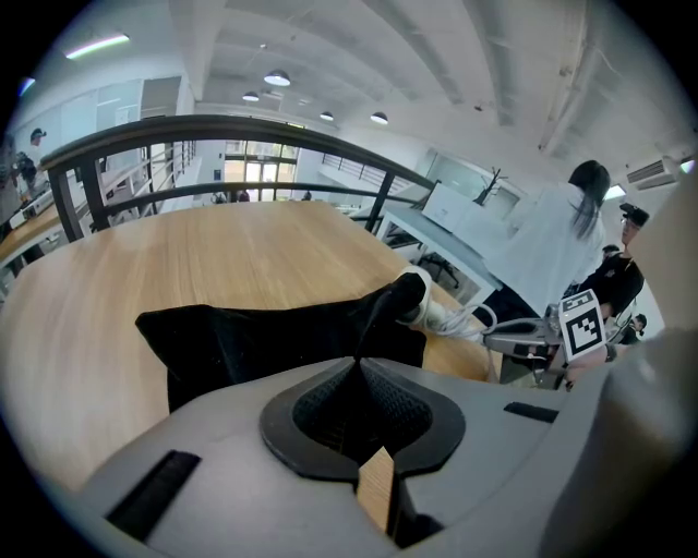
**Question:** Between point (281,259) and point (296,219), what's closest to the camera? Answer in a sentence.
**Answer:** Point (281,259) sits closer.

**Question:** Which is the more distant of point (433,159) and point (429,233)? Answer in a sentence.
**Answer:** My answer is point (433,159).

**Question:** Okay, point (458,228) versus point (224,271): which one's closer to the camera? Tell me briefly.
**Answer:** Closer: point (224,271)

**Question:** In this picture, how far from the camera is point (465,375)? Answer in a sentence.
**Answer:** Its depth is about 232 mm.

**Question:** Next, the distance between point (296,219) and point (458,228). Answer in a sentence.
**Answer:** The distance is about 1004 mm.

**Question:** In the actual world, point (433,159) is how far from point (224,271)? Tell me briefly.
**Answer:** Just about 6345 mm.

